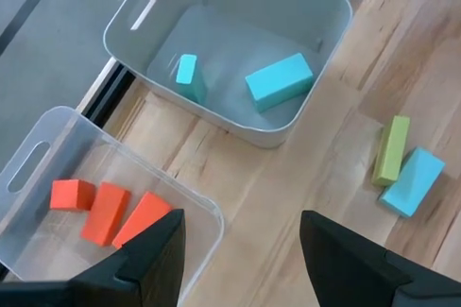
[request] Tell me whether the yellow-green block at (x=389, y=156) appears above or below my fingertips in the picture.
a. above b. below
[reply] a.
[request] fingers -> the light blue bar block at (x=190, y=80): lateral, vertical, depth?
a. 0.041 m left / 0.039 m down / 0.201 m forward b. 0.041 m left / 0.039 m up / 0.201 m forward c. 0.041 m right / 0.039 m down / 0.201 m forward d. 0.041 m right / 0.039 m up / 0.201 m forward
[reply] b.
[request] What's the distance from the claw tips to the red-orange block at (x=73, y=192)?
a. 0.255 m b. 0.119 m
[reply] a.
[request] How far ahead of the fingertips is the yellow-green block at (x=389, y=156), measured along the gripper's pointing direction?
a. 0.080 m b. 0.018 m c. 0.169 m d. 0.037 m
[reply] c.
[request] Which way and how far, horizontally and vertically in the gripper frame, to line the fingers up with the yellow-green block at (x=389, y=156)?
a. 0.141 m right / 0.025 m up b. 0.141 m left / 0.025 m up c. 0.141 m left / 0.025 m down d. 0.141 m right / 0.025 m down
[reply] d.
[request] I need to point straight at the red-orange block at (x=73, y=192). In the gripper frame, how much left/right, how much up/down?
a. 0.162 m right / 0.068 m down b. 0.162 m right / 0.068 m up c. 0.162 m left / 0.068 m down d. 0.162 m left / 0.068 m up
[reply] c.
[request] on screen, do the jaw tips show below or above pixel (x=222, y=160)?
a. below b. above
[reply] a.
